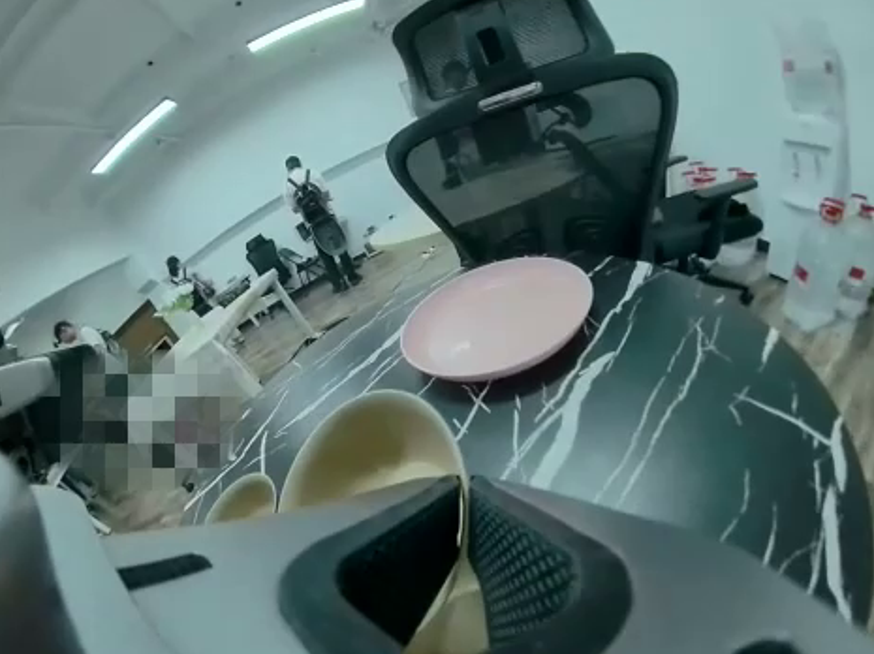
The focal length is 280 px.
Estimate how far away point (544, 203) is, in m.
0.50
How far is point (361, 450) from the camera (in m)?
0.15
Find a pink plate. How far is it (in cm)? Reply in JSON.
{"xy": [504, 316], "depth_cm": 36.7}
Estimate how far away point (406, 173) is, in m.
0.49
